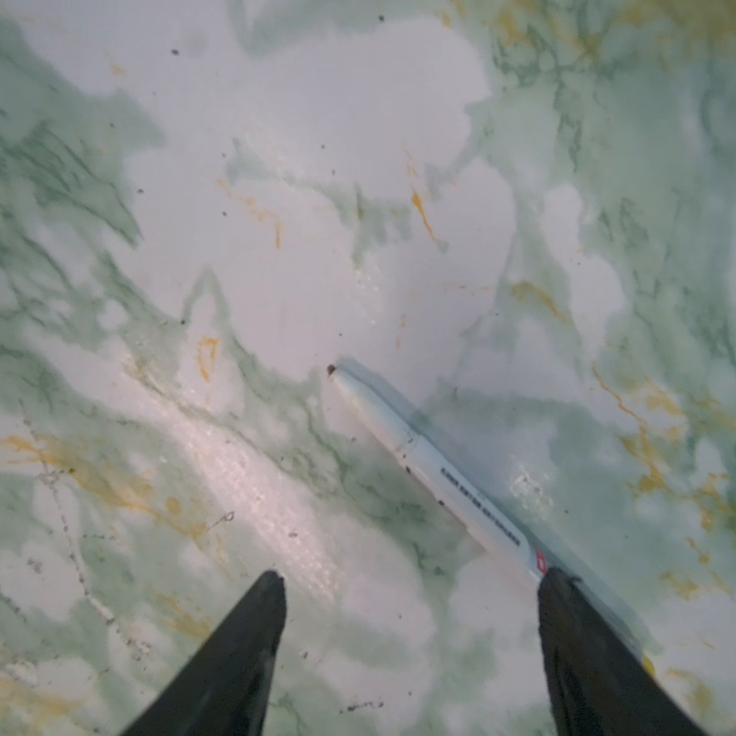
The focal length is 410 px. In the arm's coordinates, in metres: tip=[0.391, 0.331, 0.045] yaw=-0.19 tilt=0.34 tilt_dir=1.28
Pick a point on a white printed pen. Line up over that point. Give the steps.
White printed pen: at (430, 471)
Going straight down, the gripper lands at: (397, 523)
Gap right in the image ≈ 0.010 m
Gap up in the image ≈ 0.016 m
Image right, in the arm's axes = (cos(yaw), sin(yaw)) = (cos(-0.19), sin(-0.19)) = (0.982, -0.189)
Image up, in the arm's axes = (-sin(yaw), cos(yaw)) = (0.189, 0.982)
Move = gap right * image right + gap up * image up = 0.010 * (0.982, -0.189) + 0.016 * (0.189, 0.982) = (0.013, 0.014) m
Target = tip + move = (0.391, 0.331) + (0.013, 0.014) = (0.404, 0.345) m
Distance to move = sqrt(0.013^2 + 0.014^2) = 0.019 m
Lined up before the move (within 0.02 m)? 0.019 < 0.02, so yes
